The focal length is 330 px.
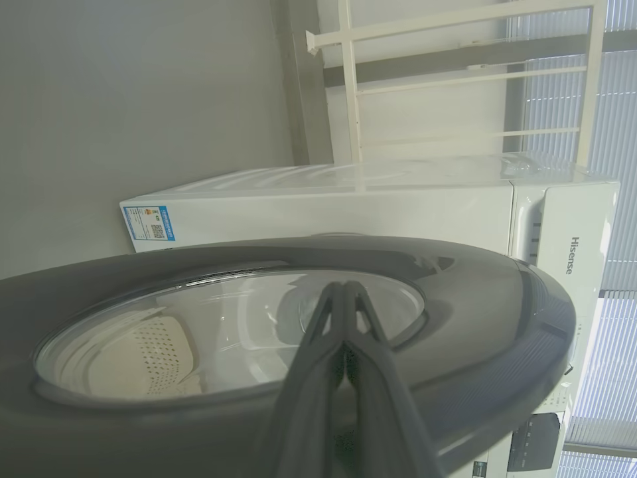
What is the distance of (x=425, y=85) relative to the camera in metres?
1.012

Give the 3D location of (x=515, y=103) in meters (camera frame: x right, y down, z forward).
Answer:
(0.618, -0.424, 0.943)

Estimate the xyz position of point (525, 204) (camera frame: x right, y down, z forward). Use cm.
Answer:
(24.6, -4.1, 36.1)

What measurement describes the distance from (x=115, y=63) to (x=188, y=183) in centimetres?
25.6

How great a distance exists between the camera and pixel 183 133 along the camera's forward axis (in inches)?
28.99

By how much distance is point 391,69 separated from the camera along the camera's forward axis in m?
1.039

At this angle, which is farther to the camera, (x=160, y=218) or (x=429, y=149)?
(x=429, y=149)

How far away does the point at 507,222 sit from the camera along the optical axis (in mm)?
375

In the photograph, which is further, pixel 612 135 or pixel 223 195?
pixel 612 135

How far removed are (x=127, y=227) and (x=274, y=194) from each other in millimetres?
323

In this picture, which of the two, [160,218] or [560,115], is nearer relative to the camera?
[160,218]

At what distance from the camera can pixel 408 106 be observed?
3.501ft

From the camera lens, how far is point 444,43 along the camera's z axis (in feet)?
3.111

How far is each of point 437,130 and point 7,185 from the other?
3.496 feet

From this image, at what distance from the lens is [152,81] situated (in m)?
0.674

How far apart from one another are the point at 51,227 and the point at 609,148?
143.2 cm

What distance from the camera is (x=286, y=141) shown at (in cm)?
108.5

